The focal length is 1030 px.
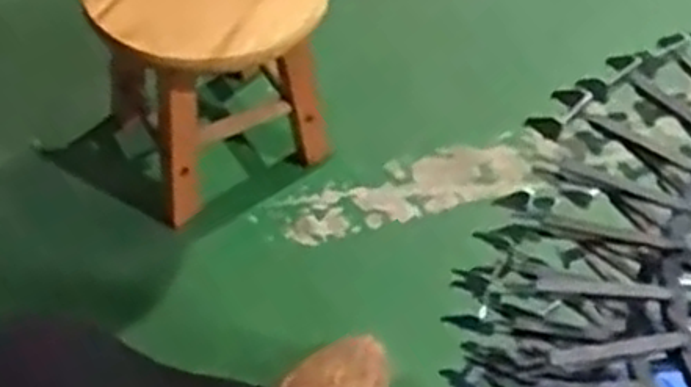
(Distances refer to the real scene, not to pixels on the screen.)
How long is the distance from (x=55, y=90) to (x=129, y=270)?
49.3 centimetres

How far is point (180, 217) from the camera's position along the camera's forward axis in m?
1.101

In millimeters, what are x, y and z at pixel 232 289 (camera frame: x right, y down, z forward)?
(-124, 105, 1133)

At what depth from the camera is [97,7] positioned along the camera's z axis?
3.168ft

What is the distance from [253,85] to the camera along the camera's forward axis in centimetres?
126.5

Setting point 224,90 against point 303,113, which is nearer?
point 303,113

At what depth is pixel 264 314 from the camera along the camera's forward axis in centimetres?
114.2

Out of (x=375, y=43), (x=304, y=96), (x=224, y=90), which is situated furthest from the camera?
(x=375, y=43)

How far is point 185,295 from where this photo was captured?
113.0cm

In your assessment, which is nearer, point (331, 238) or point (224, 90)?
point (331, 238)

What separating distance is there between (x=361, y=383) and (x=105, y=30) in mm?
410

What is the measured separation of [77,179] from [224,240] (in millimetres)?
180

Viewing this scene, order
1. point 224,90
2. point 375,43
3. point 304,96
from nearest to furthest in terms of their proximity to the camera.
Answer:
point 304,96 → point 224,90 → point 375,43

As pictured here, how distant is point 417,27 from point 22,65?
1.853 ft

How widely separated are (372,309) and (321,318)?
0.056 m

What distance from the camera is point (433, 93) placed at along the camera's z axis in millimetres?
1515

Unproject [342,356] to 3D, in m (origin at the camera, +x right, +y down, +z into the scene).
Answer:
(-0.003, 0.156, 0.996)

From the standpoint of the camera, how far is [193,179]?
1093 millimetres

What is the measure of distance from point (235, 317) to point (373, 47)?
493 millimetres

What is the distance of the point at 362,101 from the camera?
1.492 metres

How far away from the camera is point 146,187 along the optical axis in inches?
44.60

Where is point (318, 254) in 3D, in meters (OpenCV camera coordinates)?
(-0.029, 0.066, 1.126)

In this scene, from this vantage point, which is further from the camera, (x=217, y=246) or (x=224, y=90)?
(x=224, y=90)
